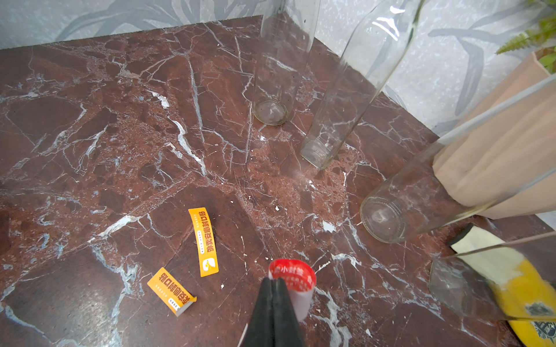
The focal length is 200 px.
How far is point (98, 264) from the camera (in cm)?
21.1
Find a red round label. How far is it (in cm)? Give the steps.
Location: (292, 270)
Opposite edges: (269, 270), (316, 278)
Size in pixels = √((316 − 269)² + (278 − 270)²) = 48 px
Real size ≈ 2.5 cm
Distance from the camera = focal length × real size / size in pixels = 200 × 2.5 / 48 = 10.4 cm
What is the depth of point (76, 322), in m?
0.186
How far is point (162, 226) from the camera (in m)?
0.242
